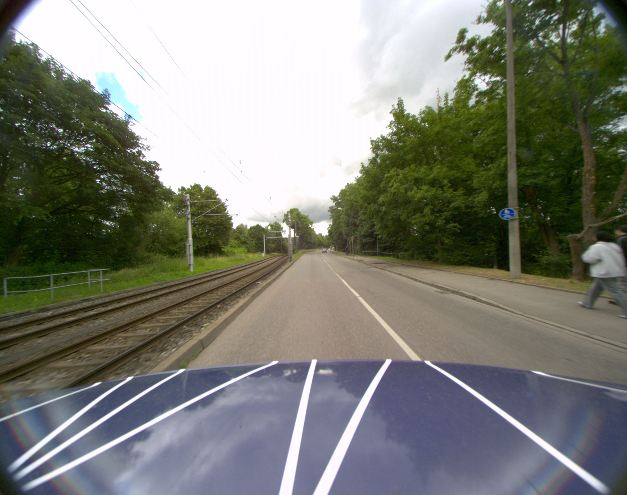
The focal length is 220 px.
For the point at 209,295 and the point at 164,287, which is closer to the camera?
the point at 209,295

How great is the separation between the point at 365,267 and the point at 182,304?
605 inches

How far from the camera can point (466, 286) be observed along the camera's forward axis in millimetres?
8615

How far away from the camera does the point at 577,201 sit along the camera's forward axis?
10.2m

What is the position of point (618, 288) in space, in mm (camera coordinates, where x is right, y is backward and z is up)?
(5655, -4102, -714)

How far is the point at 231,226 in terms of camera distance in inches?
1472

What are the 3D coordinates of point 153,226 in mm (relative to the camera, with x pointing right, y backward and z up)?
(-16219, -22062, 2345)

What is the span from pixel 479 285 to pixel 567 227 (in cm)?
629

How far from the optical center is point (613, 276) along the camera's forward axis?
415 cm

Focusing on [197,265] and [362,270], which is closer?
[362,270]

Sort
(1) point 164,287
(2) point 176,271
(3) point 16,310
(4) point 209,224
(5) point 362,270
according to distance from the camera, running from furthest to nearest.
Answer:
1. (4) point 209,224
2. (2) point 176,271
3. (5) point 362,270
4. (1) point 164,287
5. (3) point 16,310

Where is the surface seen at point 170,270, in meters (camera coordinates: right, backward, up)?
(-11.88, -18.09, -1.67)

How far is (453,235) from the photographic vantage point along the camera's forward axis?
14164mm

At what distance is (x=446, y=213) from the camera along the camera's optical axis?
45.5 feet

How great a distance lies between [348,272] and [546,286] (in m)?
10.5

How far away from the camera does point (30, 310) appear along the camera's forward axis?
24.6 feet

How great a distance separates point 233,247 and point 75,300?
51005mm

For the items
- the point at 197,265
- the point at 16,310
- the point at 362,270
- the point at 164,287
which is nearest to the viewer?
the point at 16,310

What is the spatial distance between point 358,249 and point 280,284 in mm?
29874

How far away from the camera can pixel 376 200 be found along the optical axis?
17569 millimetres

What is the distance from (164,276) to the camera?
15.6 meters

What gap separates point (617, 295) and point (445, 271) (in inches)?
353

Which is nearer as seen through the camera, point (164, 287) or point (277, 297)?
point (277, 297)
